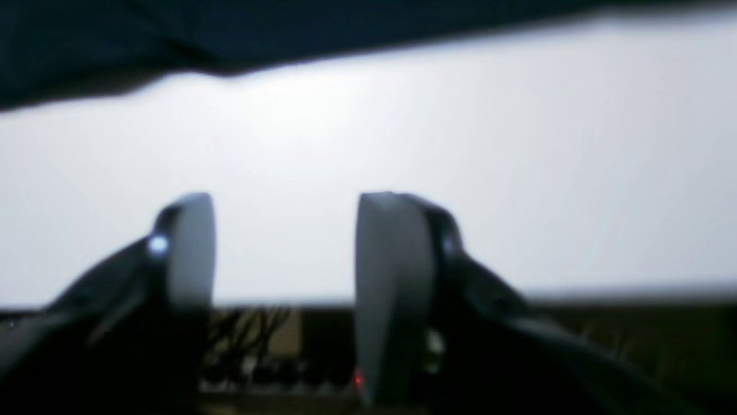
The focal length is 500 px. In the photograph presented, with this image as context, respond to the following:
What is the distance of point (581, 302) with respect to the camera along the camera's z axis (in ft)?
0.491

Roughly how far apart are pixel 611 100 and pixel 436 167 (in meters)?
0.053

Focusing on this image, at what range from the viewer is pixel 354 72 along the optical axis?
0.169 m

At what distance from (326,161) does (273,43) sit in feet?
0.150

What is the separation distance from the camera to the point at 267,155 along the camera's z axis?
0.164 metres

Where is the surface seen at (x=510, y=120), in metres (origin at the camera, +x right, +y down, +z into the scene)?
(0.041, -0.026, 0.163)

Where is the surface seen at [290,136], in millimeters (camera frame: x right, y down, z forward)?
(-26, -23, 165)

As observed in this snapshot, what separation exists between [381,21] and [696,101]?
0.310ft

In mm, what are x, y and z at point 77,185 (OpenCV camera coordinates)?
(-103, -8, 165)

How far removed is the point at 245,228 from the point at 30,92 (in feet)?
0.325

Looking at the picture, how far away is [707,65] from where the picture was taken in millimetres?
164

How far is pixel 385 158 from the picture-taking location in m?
0.162

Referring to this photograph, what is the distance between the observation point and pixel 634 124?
0.527 ft

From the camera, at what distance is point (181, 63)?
6.81 inches

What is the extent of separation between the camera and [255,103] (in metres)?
0.168

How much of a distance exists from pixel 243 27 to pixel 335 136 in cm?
5.1

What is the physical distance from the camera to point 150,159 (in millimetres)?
166

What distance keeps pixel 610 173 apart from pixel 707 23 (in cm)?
5.3
